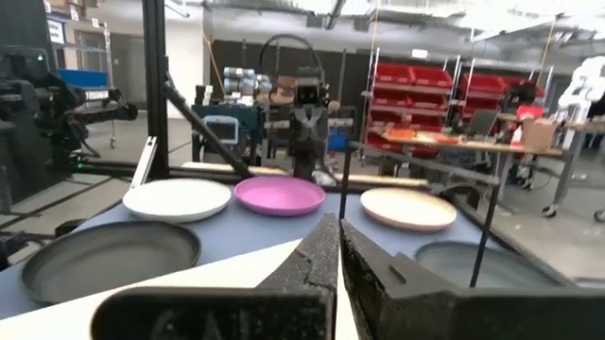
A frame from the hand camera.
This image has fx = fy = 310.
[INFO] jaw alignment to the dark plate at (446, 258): right by 20.9 cm, down by 23.4 cm
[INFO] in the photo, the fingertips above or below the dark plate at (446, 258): above
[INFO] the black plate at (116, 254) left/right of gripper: left
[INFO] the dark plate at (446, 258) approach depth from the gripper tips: 29.6 cm
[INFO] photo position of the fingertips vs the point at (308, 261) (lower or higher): higher
